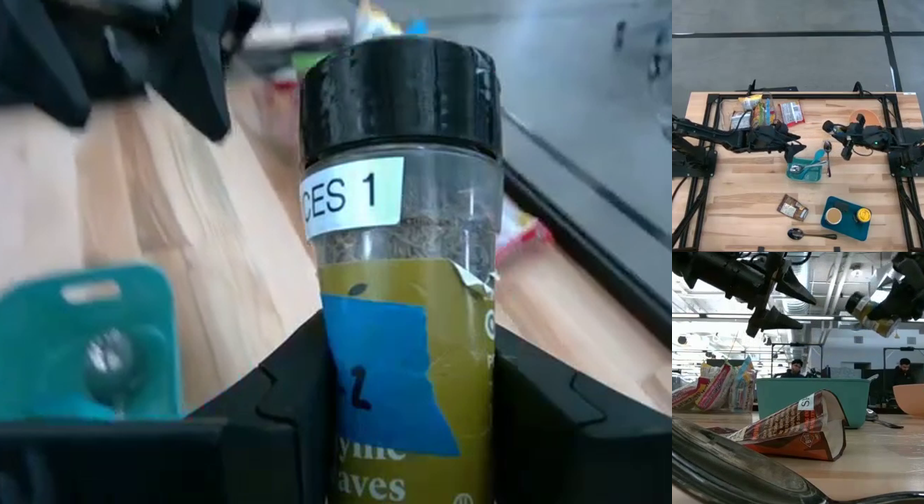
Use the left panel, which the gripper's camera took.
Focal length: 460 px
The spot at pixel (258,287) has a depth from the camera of 37.2 centimetres.
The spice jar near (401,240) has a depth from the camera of 7.8 centimetres.
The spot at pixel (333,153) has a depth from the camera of 8.4 centimetres.
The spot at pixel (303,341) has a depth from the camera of 8.6 centimetres.
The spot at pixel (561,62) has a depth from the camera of 310.8 centimetres.
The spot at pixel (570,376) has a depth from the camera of 6.9 centimetres.
